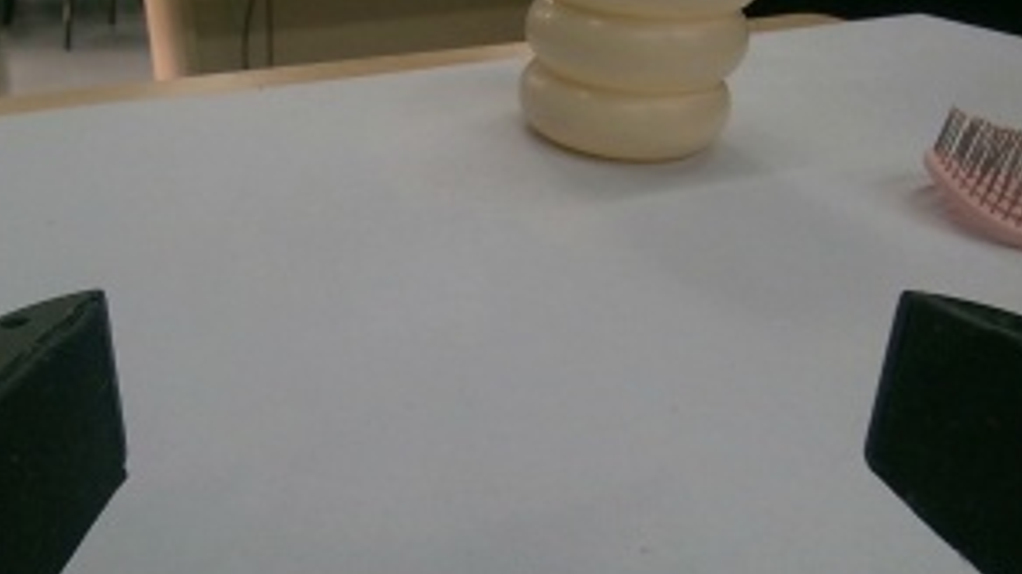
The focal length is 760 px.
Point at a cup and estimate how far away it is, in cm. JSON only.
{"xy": [642, 33], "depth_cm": 32.6}
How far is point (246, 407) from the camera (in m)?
0.213
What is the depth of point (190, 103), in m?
0.415
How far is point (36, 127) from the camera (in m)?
0.382
